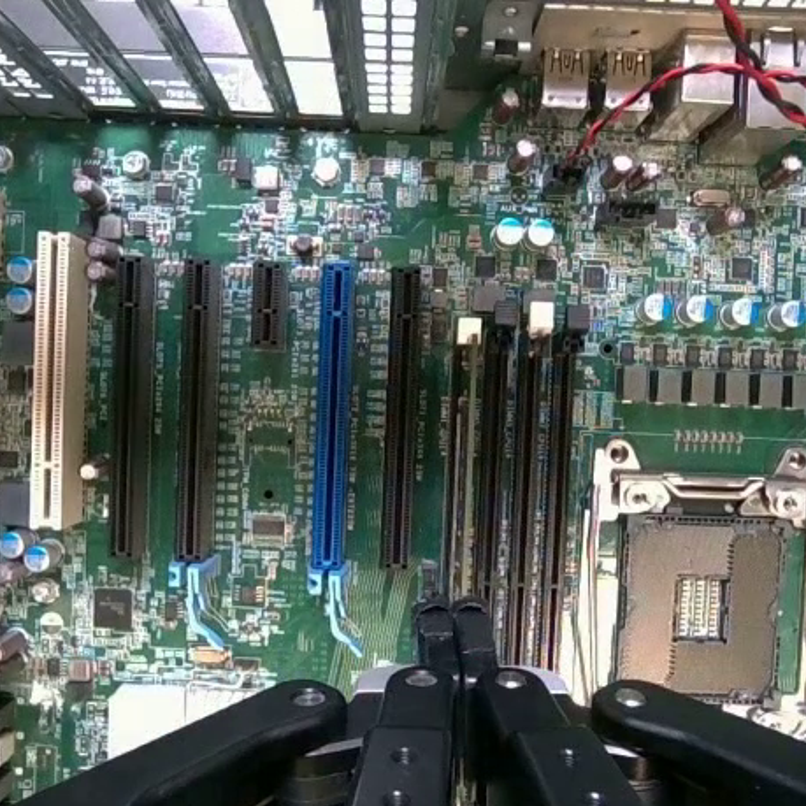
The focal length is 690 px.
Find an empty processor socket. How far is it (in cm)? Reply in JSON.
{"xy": [706, 596], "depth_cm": 21.3}
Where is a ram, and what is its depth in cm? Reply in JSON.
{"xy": [462, 476], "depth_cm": 21.1}
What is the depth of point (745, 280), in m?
0.21
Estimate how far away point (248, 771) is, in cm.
9.0
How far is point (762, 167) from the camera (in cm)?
21.0
